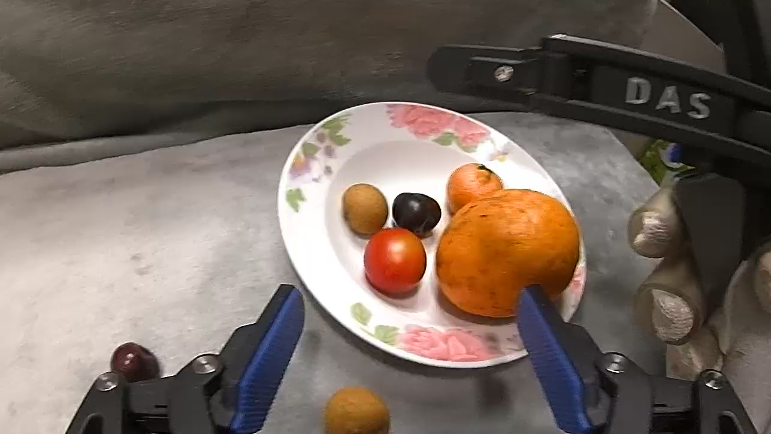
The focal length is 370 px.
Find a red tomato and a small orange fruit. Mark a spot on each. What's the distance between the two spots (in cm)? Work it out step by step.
Red tomato: at (395, 261), depth ≈ 16.8 cm
Small orange fruit: at (472, 180), depth ≈ 21.7 cm
Offset in the image plane ≈ 5.8 cm
Depth offset = 21.7 − 16.8 = 4.9 cm
Straight-line distance = √(offset in the image plane² + depth offset²) = √(5.8² + 4.9²) = 7.6 cm
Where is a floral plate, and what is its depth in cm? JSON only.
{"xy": [399, 148], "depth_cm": 24.4}
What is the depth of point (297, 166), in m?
0.189
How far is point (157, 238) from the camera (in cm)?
16.4
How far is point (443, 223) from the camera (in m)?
0.226
